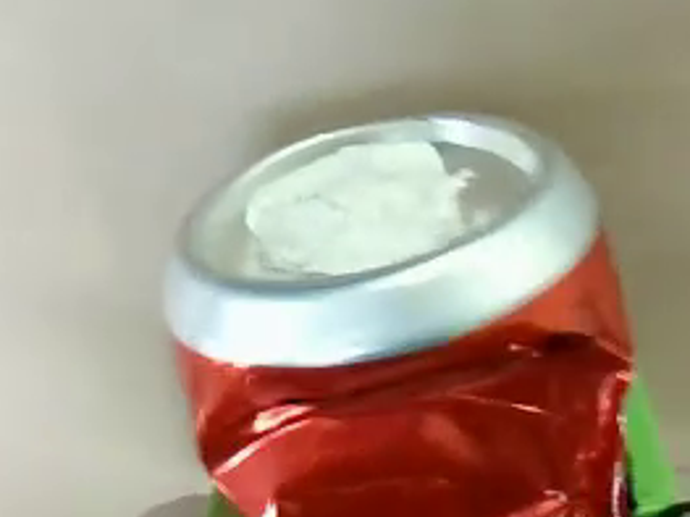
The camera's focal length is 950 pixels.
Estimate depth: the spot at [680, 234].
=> approx. 13.4 cm
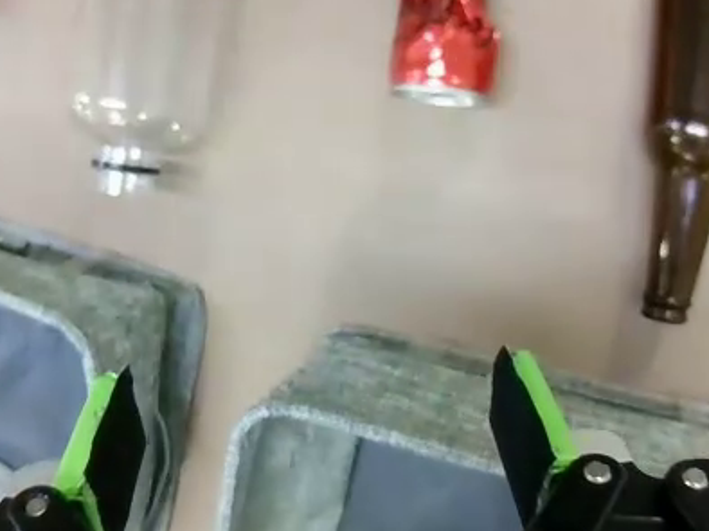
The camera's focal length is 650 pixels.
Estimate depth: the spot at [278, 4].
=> approx. 36.7 cm
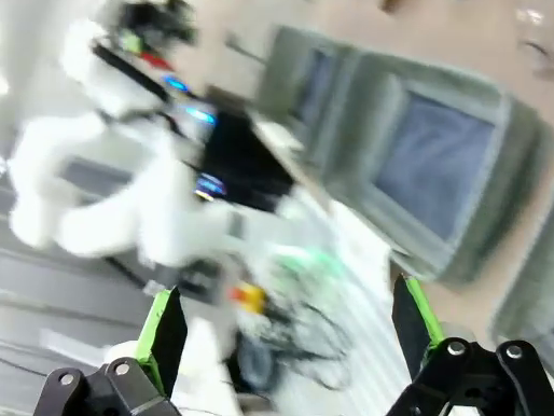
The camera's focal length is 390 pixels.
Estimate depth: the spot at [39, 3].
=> approx. 318.2 cm
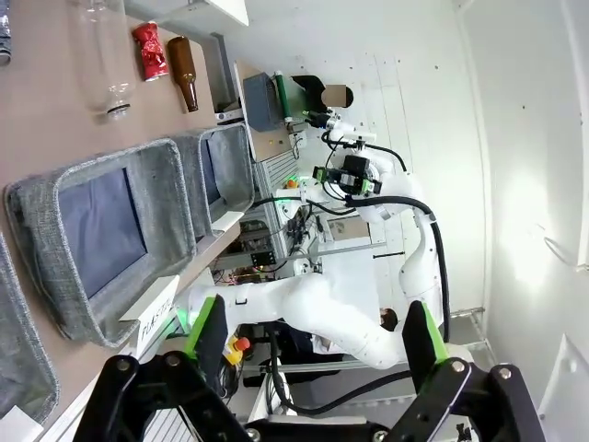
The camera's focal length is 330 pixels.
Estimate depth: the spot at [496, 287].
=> approx. 300.8 cm
